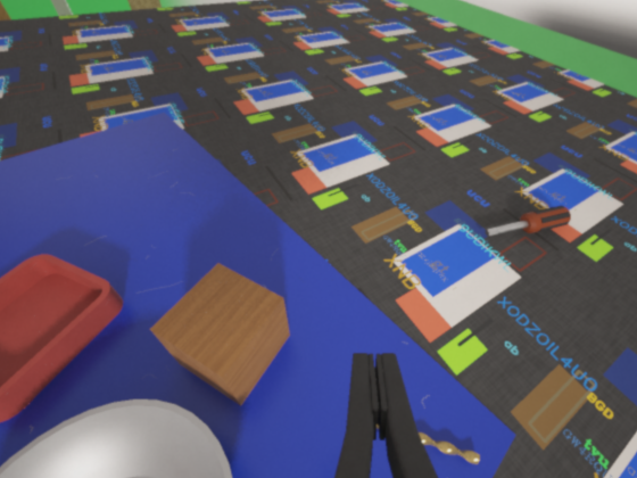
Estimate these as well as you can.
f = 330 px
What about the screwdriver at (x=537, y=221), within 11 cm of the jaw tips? no
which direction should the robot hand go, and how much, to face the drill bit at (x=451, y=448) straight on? 5.2 cm right; 11.3 cm down
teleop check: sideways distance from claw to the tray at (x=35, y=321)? 22.9 cm left
